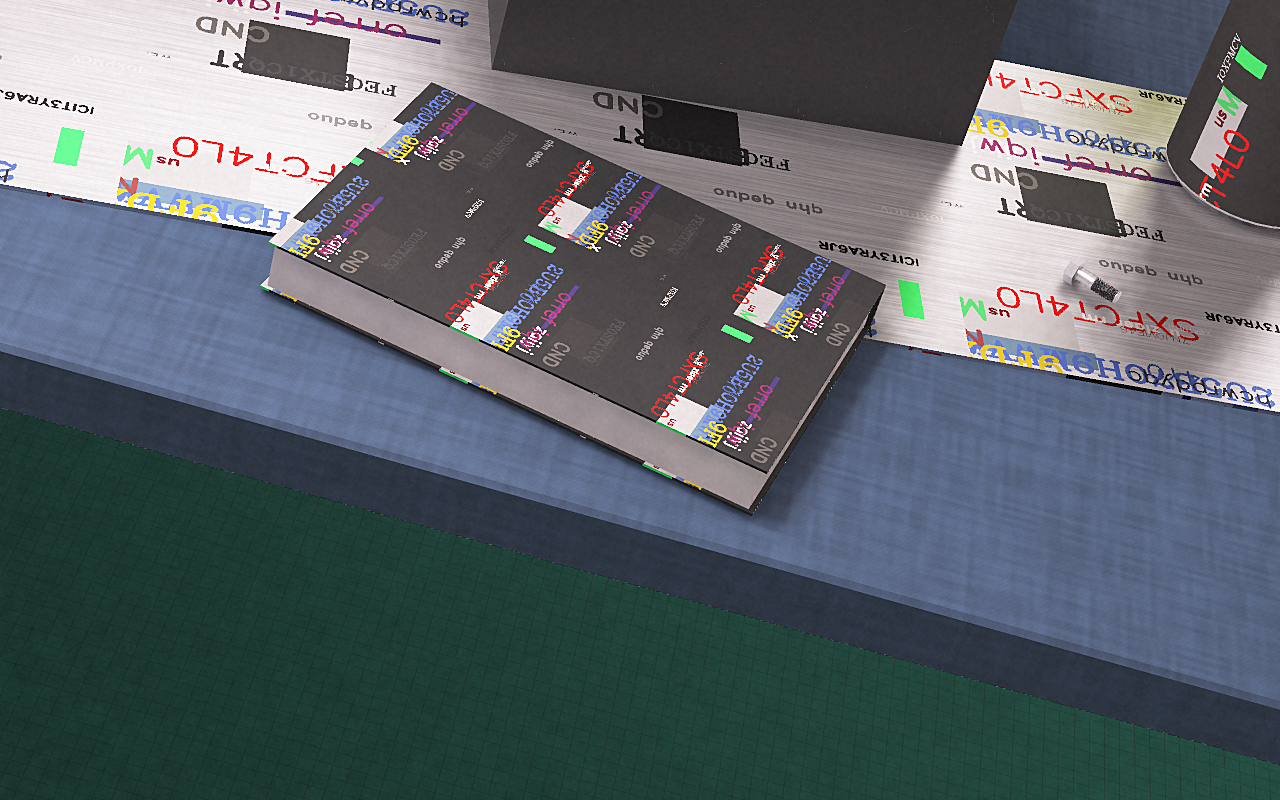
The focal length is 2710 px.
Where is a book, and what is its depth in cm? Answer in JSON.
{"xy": [579, 293], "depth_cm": 95.3}
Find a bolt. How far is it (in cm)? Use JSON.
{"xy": [1089, 280], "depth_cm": 106.3}
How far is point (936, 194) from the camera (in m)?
1.095
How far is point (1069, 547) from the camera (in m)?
0.946
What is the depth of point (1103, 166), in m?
1.143
